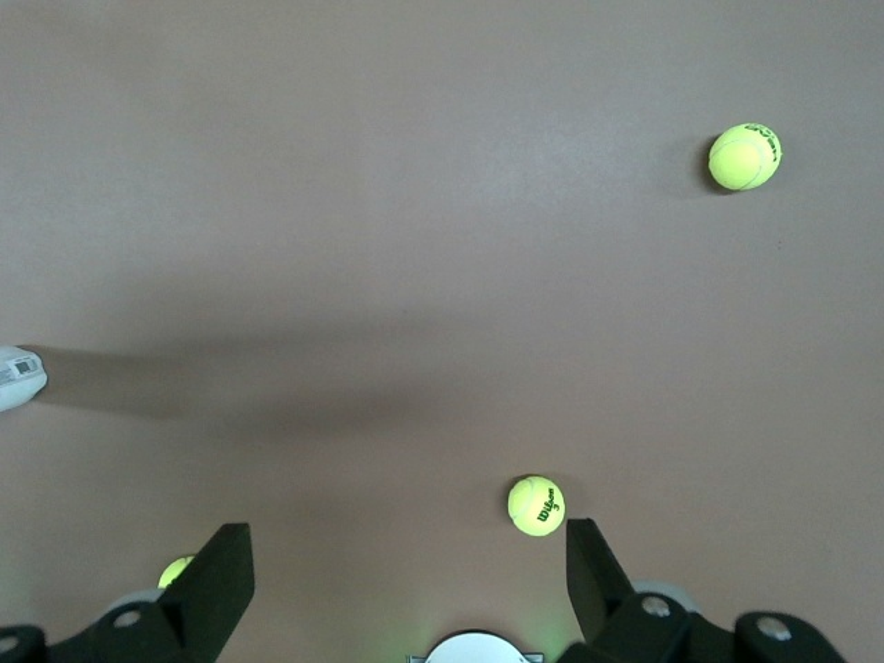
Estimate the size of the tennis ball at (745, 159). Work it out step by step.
Actual size ≈ 6.6 cm
Edge pixels: (745, 125), (745, 189)
Apparent size = 189 - 125 = 64 px
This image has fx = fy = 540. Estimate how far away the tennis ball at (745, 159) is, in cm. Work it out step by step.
Depth = focal length × actual size / apparent size = 540 × 6.6 / 64 = 55.7 cm
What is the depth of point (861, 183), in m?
0.59
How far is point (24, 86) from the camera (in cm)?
60.1
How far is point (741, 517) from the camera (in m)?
0.68
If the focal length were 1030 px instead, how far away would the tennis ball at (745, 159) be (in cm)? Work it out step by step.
Depth = focal length × actual size / apparent size = 1030 × 6.6 / 64 = 106.2 cm
